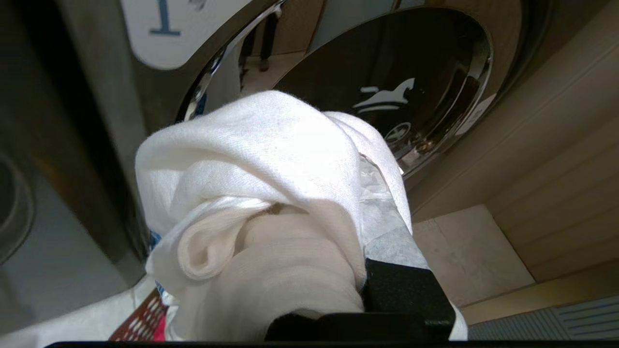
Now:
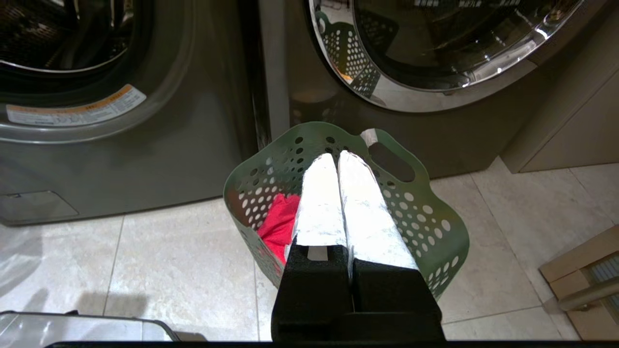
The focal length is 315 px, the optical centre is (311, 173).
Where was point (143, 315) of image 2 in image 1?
out of view
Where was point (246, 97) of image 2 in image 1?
[120, 232]
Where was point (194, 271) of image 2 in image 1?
out of view
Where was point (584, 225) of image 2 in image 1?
[444, 273]
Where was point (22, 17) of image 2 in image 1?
out of view
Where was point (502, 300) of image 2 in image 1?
out of view
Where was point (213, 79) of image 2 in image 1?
[73, 234]
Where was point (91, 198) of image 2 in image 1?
out of view
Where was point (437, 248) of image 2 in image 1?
out of view
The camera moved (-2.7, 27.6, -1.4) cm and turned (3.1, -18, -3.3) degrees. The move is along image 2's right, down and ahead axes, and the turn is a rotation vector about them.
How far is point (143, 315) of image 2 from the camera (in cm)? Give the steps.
Match in image 1: out of view, so can't triangulate
Depth: about 67.0 cm
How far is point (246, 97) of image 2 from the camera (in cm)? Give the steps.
Match in image 1: (120, 232)
Lens distortion: small
With the camera's turn undone = (120, 232) rotated by (-3.1, 18, 3.3) degrees = (233, 234)
Parallax in y = 234 - 97 = 137 px
Pixels from centre = 234 - 173 = 61 px
Depth = (focal length * move down - pixels from centre * move ahead) / parallax = (315 * 27.6 - 61 * (-1.4)) / 137 = (8694 - (-85.4)) / 137 = 8779.4 / 137 = 64.1 cm
